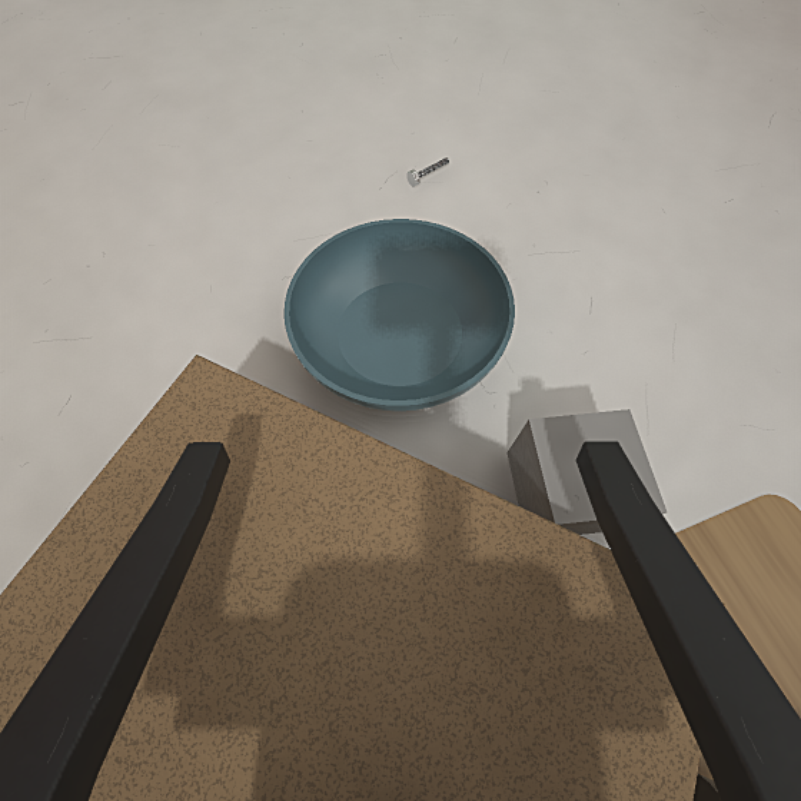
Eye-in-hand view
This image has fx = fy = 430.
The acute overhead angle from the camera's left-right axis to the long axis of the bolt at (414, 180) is 37°.
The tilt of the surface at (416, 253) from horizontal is 45°.
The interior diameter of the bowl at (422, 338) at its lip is 108 millimetres.
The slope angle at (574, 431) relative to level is 0°.
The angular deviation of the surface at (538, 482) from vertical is 2°.
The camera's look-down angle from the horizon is 64°.
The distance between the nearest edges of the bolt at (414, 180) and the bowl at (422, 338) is 62 millimetres.
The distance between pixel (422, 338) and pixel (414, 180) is 121 millimetres.
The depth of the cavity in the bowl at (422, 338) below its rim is 25 millimetres.
